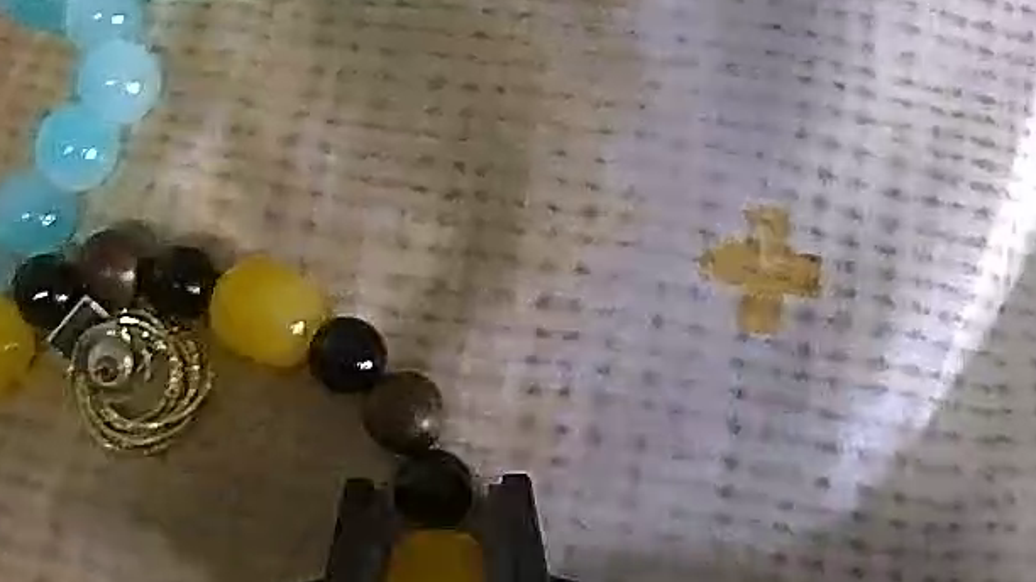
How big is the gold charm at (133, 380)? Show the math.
Actual size ≈ 1.7 cm
Edge pixels: (98, 439), (168, 325)
Apparent size = √((168 − 98)² + (439 − 325)²) = 134 px
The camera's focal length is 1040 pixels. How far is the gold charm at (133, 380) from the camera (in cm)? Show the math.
Depth = focal length × actual size / apparent size = 1040 × 1.7 / 134 = 13.2 cm
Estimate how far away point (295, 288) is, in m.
0.124
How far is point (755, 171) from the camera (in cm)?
12.7
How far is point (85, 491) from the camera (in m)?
0.119
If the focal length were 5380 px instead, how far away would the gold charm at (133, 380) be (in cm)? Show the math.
Depth = focal length × actual size / apparent size = 5380 × 1.7 / 134 = 68.3 cm
